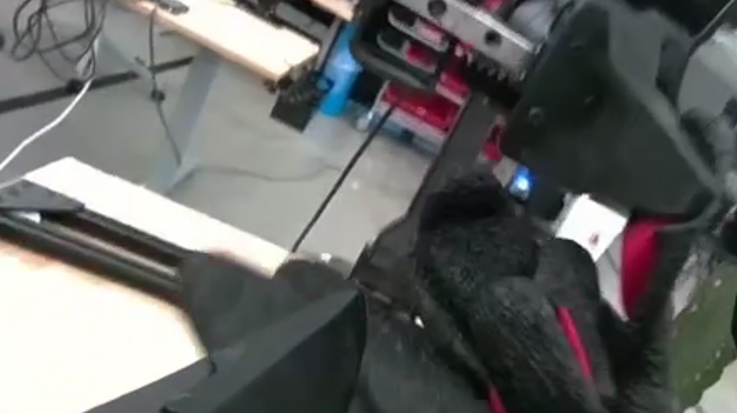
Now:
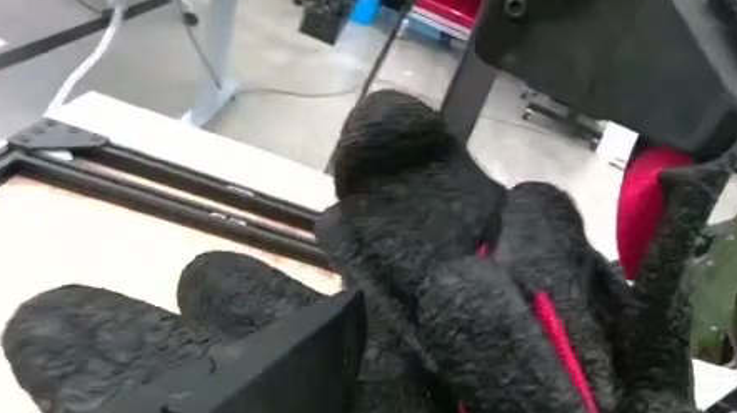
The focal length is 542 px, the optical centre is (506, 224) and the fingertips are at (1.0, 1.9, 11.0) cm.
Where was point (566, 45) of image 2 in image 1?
[572, 145]
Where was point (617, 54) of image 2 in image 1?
[616, 153]
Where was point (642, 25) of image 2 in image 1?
[635, 135]
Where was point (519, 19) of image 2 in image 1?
[538, 125]
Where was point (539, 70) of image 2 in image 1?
[550, 162]
